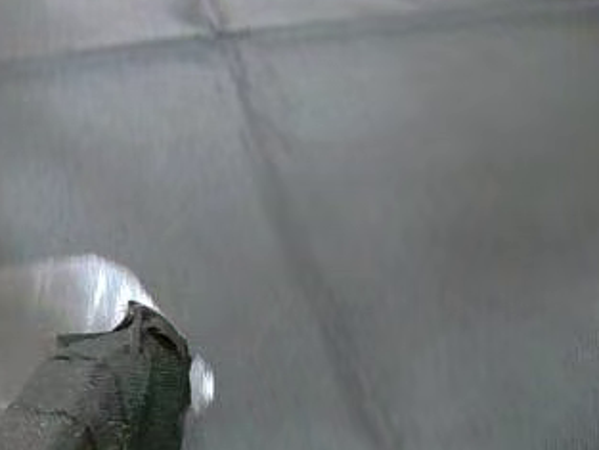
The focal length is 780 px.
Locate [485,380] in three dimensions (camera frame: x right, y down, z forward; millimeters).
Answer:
(30, 25, 124)

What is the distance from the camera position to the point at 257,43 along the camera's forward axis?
0.661 ft

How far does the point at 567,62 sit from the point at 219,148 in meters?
0.092

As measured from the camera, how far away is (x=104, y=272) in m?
0.132

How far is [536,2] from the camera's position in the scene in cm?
21.5

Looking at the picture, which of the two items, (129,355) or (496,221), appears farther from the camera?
(496,221)

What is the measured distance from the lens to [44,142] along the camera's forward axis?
0.169 meters

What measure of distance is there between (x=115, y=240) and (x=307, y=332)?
0.039 meters

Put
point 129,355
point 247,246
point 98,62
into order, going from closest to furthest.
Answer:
point 129,355 → point 247,246 → point 98,62

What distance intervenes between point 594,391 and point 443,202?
5.0 cm

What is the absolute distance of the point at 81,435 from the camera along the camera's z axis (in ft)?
0.235

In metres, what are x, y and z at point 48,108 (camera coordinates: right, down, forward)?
(-0.055, -0.026, 0.179)

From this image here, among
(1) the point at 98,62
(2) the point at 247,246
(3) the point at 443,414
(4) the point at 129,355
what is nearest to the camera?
(4) the point at 129,355

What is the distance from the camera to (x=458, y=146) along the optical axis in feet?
0.551

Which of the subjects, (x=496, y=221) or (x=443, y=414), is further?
(x=496, y=221)

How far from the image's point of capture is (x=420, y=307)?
13.1 centimetres

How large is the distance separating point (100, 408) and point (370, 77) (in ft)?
0.432

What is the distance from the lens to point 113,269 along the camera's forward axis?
0.133 metres

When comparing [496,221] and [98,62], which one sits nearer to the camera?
[496,221]

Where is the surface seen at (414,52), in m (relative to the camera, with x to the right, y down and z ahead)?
(0.030, -0.044, 0.198)

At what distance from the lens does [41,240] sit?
141mm

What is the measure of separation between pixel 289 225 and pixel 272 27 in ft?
0.256
